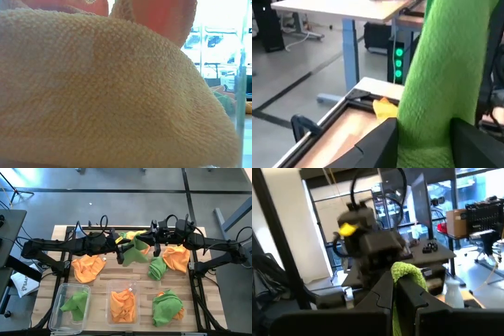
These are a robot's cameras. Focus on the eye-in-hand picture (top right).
<question>Where do I need to move, side to side and up and down, to be pointing at the hanging towel at (433,73) in inches? Return JSON. Use signs: + is right and up.</question>
<answer>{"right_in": 0.1, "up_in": 1.2}</answer>
